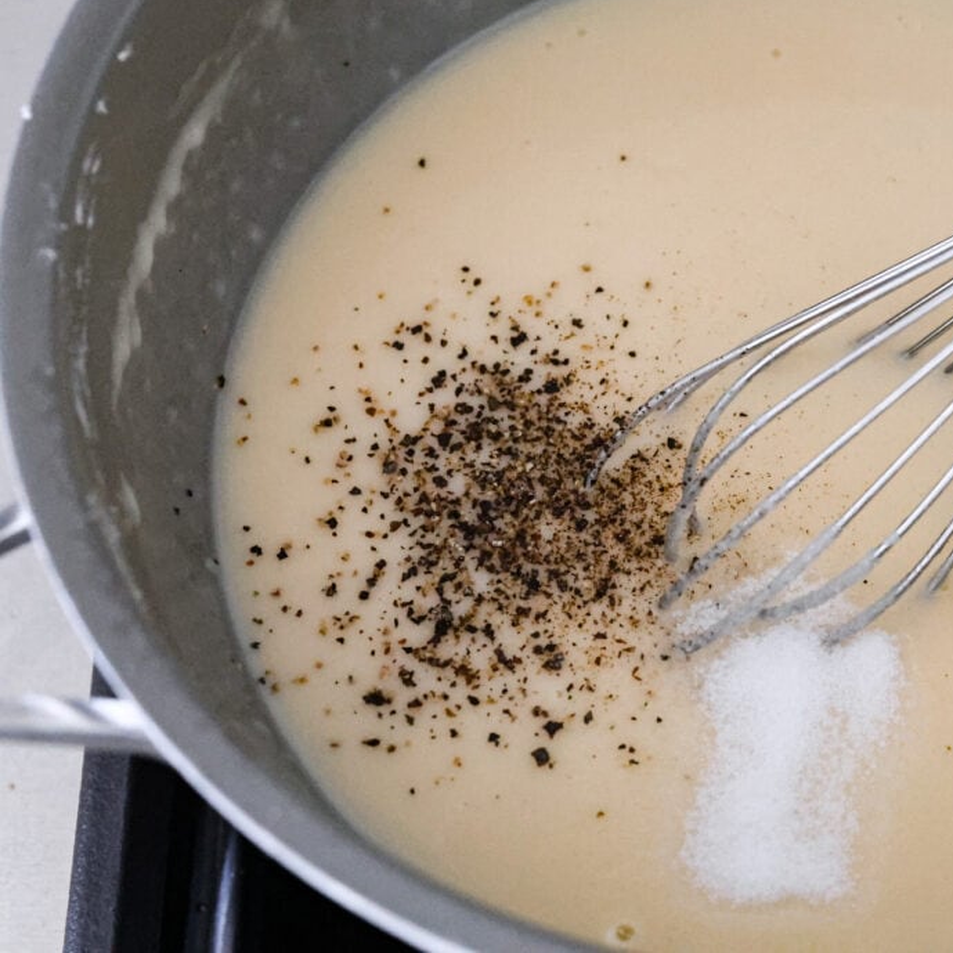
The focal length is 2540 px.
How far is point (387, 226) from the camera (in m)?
0.428
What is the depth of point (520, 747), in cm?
37.8
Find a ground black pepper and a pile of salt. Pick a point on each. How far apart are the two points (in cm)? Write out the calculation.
Ground black pepper: pixel (498, 524), depth ~ 39.2 cm
Pile of salt: pixel (787, 761), depth ~ 37.3 cm
Offset across the image ~ 5.6 cm
Depth offset = 39.2 - 37.3 = 1.9 cm
Total distance = sqrt(offset across the image**2 + depth offset**2) = sqrt(5.6**2 + 1.9**2) = 5.9 cm
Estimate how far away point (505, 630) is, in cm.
38.6
